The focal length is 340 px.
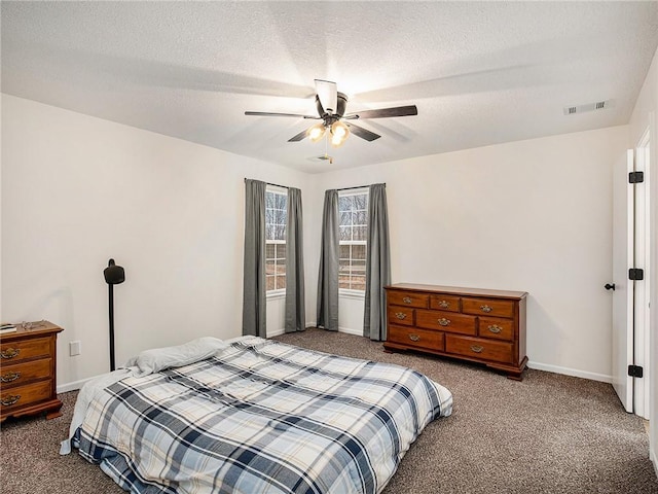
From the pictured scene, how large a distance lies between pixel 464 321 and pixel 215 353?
267cm

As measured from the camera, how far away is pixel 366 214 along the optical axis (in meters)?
5.33

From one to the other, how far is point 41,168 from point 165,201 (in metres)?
1.11

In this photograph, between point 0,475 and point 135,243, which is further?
point 135,243

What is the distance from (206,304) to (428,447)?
303 cm

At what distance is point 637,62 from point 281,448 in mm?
3237

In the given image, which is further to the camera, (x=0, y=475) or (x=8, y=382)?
(x=8, y=382)

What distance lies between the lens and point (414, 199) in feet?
15.9

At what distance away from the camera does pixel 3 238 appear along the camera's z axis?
2820 mm

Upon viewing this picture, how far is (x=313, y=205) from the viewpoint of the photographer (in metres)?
5.88

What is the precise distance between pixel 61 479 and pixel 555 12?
3.80 m

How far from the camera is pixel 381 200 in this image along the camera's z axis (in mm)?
4992

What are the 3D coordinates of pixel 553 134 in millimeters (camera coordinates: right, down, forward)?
(2459, -1233, 3756)

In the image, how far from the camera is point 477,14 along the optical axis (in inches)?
73.0

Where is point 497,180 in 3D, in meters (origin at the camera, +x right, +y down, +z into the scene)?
(2.04, -0.81, 4.17)

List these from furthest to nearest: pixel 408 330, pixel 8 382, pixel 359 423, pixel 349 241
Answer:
pixel 349 241, pixel 408 330, pixel 8 382, pixel 359 423

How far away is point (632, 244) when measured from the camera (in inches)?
110

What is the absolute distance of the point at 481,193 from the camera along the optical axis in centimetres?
429

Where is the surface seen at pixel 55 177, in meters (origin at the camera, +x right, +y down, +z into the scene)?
(-2.48, -0.63, 3.10)

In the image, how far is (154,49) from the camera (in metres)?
2.19

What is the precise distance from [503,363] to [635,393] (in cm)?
107

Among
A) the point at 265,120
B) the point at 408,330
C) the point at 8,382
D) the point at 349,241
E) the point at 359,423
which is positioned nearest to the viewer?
the point at 359,423

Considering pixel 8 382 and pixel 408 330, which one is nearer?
pixel 8 382
